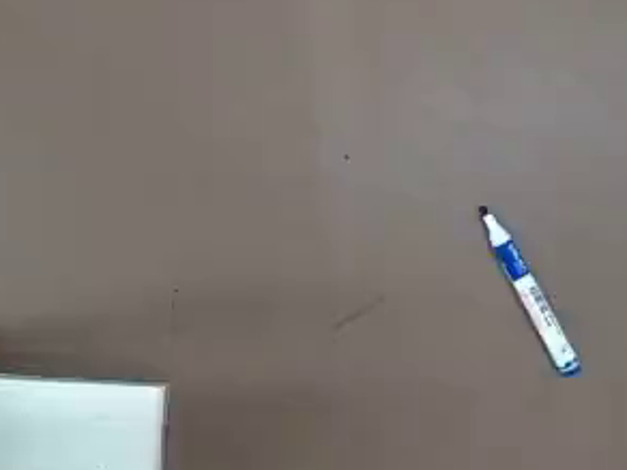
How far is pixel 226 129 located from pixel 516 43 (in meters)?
0.219

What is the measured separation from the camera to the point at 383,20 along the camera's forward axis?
23.51 inches

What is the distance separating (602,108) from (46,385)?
44.8 centimetres

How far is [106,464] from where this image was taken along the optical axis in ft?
2.018

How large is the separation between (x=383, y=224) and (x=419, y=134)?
7.1 cm

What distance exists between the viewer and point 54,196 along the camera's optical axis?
617 millimetres

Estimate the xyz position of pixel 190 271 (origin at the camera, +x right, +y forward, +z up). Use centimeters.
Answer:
(-8.8, 61.3, -2.6)

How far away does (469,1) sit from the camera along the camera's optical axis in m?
0.593

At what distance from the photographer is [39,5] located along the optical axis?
613 mm

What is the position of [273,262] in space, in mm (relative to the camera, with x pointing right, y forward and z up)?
(-27, 608, -20)

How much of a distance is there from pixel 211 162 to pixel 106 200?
0.081 metres

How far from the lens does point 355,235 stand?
1.980 ft

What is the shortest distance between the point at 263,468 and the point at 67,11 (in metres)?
0.360

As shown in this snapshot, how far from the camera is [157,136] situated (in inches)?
24.05

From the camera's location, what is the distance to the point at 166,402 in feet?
2.018

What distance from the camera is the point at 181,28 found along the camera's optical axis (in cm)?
60.7

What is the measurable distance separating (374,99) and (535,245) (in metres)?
0.158

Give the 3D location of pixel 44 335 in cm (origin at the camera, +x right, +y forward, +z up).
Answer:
(-19.3, 62.2, -7.3)
